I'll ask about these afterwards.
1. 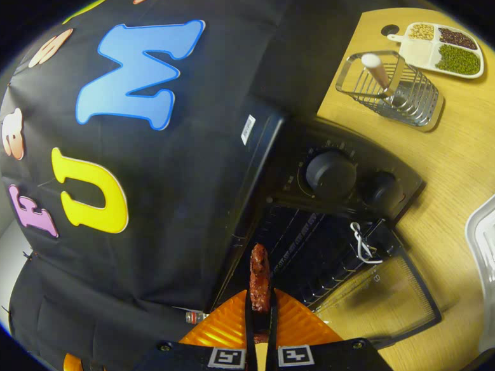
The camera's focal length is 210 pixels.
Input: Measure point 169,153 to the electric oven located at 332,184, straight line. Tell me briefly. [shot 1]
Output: approx 0.418 m
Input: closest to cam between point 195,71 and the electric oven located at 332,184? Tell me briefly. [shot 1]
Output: Going with the electric oven located at 332,184.
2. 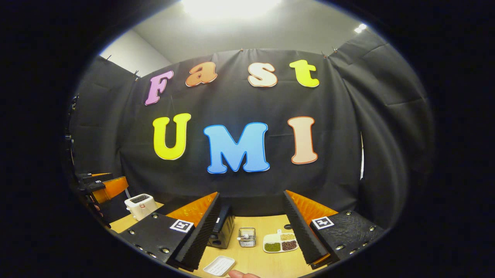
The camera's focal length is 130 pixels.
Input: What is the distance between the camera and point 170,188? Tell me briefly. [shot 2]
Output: About 0.625 m from the camera.
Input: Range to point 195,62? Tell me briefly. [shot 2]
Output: About 0.668 m.
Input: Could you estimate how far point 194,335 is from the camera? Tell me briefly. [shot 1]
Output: Looks like 0.067 m.
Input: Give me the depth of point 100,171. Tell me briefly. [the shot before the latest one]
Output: The depth is 0.442 m.
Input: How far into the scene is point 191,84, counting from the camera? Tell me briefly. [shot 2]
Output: I'd estimate 0.649 m.
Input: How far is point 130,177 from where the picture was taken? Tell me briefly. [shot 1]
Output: 0.478 m, roughly.
